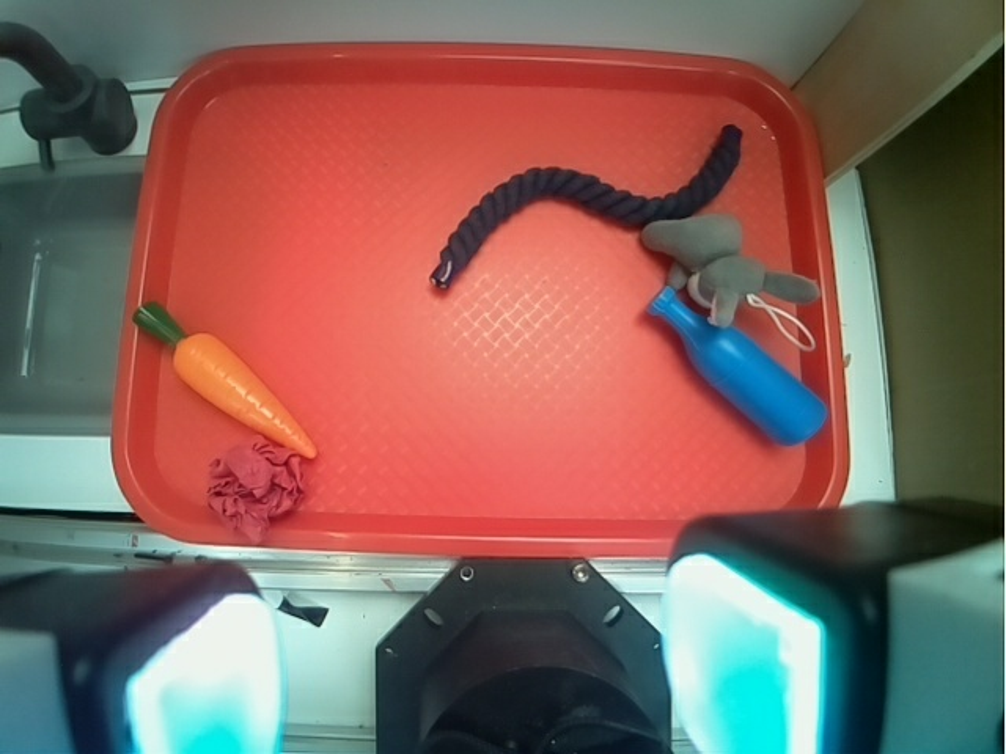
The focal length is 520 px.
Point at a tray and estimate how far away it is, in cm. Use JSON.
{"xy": [473, 520], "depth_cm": 28.3}
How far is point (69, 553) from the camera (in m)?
0.280
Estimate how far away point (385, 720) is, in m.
0.247
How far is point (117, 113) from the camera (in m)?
0.299
